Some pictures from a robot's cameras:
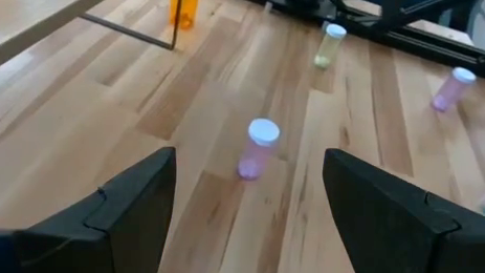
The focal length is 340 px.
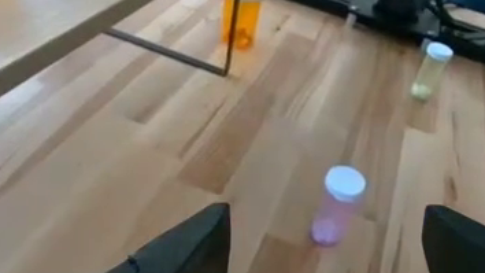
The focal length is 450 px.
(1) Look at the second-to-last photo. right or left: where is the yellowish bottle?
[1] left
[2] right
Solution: [2] right
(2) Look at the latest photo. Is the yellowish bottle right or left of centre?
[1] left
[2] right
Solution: [2] right
